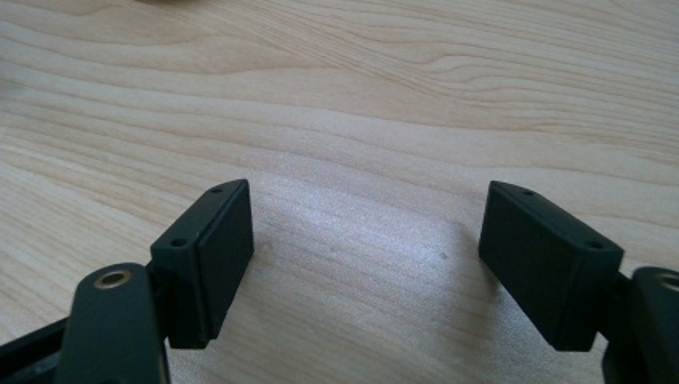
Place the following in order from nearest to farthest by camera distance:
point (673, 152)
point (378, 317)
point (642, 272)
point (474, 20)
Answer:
point (642, 272) → point (378, 317) → point (673, 152) → point (474, 20)

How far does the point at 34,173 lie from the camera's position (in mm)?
116

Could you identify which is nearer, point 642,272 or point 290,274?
point 642,272

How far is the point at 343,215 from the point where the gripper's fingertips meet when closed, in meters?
0.008

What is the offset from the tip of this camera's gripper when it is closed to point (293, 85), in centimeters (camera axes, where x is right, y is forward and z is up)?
(-2.6, 2.3, 4.8)

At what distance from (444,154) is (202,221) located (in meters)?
0.08

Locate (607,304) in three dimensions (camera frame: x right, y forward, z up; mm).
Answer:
(49, 63, -21)

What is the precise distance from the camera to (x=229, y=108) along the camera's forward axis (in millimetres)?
130

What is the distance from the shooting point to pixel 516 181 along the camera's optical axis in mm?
116

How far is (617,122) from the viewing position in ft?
0.42

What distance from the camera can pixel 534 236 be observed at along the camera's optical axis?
73mm

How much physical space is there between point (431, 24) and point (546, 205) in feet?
0.35

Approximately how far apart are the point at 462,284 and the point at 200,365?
0.07 metres

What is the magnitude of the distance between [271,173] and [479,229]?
6.9cm

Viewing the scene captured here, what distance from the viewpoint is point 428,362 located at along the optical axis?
0.09 metres

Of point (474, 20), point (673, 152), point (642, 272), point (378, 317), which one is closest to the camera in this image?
point (642, 272)

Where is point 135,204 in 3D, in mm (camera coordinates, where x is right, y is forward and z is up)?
(-65, 111, -4)

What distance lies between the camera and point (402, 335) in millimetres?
92

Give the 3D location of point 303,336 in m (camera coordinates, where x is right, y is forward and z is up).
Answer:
(-0.009, 0.092, -0.039)

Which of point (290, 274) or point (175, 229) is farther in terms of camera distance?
point (290, 274)

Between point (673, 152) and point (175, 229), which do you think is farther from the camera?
point (673, 152)

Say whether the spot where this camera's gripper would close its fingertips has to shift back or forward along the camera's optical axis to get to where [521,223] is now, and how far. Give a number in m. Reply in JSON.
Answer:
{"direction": "back", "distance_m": 0.036}

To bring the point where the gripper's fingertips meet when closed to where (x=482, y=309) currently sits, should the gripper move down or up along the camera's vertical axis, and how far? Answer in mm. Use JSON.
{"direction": "down", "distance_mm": 26}

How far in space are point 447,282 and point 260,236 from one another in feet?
0.19

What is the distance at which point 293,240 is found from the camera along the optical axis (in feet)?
0.34

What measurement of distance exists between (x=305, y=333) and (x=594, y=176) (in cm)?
10.7

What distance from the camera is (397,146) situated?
12.2 centimetres
